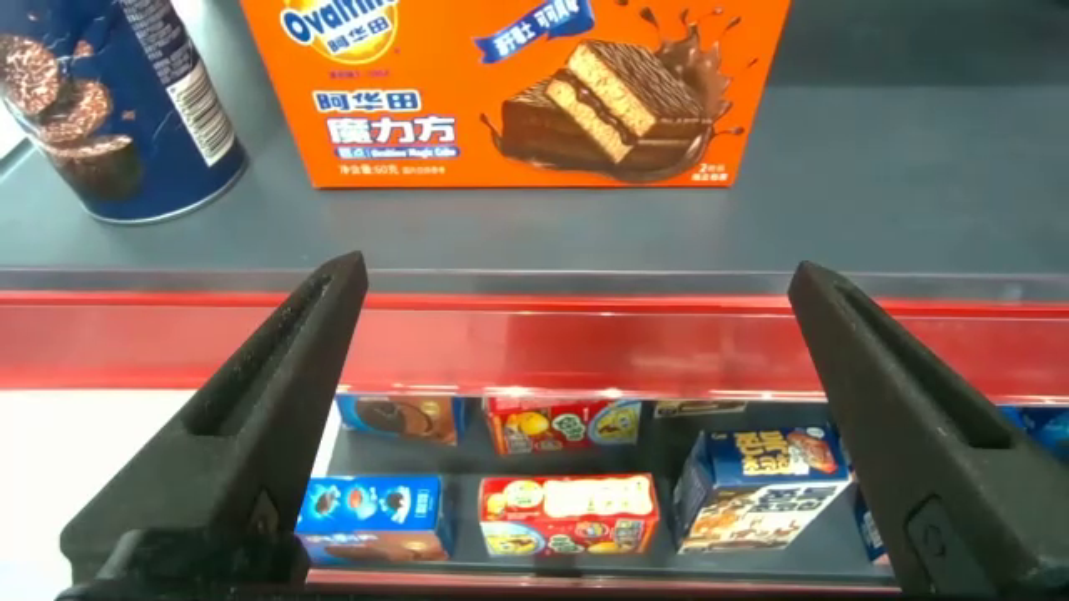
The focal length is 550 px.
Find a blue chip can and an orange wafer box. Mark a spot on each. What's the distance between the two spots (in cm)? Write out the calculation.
Blue chip can: at (117, 101), depth ≈ 18.9 cm
Orange wafer box: at (518, 92), depth ≈ 20.1 cm
Gap in the image plane ≈ 14.1 cm
Depth gap = 20.1 - 18.9 = 1.2 cm
Straight-line distance = √(gap in the image plane² + depth gap²) = √(14.1² + 1.2²) = 14.2 cm
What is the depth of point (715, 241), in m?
0.204
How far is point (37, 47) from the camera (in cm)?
17.4
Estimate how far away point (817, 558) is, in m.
0.527
